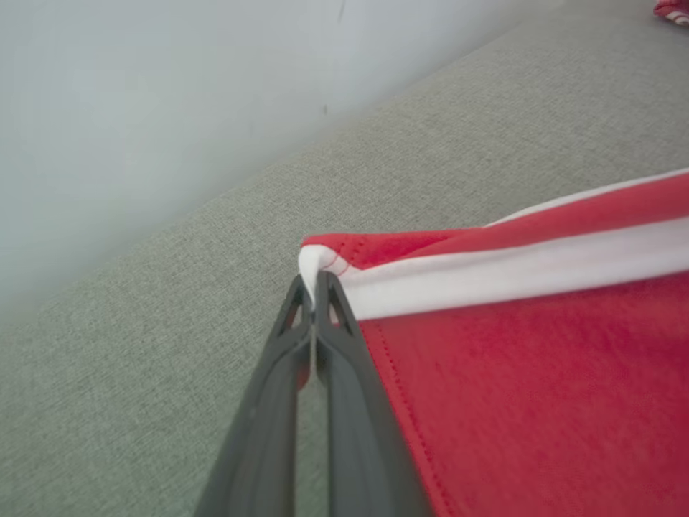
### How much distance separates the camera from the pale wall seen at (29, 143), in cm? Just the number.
20.1

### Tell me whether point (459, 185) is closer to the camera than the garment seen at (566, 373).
no

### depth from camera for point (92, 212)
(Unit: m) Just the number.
0.259

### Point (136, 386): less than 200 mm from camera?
yes

